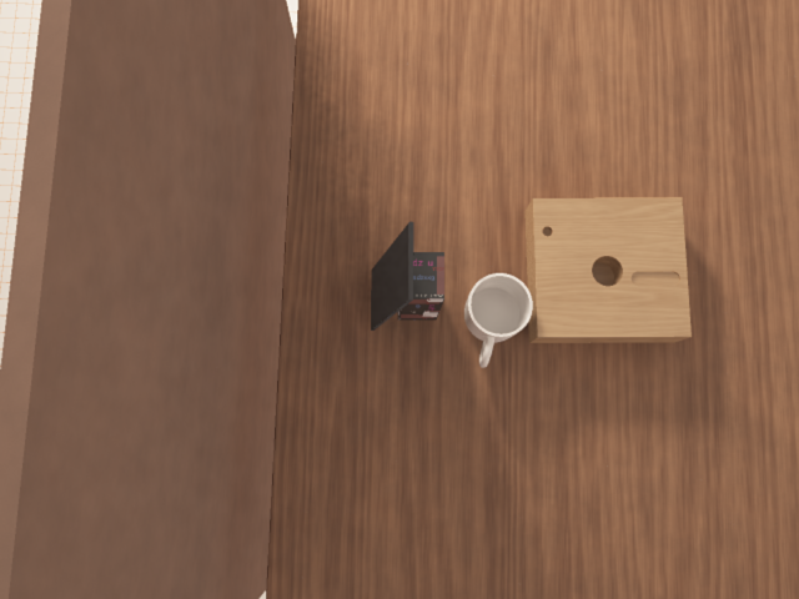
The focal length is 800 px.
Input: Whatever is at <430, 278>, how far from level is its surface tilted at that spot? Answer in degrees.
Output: 0 degrees.
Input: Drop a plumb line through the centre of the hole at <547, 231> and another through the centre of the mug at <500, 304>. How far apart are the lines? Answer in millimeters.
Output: 123 millimetres.
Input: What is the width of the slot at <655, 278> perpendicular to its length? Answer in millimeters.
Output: 20 millimetres.
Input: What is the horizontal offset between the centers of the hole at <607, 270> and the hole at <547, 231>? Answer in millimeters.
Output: 95 millimetres.
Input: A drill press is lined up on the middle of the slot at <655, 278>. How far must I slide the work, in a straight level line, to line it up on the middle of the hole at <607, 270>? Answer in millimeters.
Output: 64 millimetres.
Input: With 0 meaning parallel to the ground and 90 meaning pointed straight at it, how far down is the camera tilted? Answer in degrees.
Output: 80 degrees.
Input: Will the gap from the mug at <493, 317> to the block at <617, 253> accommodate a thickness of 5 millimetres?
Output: Yes.
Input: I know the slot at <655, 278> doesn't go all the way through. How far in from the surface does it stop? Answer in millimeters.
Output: 4 millimetres.
